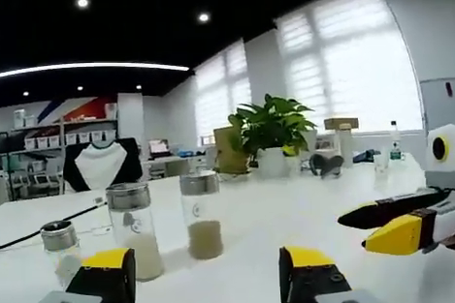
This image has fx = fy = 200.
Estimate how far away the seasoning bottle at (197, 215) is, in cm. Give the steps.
Actual size: about 4.8 cm
Edges: (185, 217), (219, 213)
Size in pixels = sqrt((219 - 185)^2 + (217 - 213)^2) = 34 px
Depth = focal length * actual size / size in pixels = 200 * 4.8 / 34 = 28.2 cm
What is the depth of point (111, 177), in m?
1.002
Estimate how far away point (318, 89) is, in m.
2.098
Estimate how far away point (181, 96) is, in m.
4.785
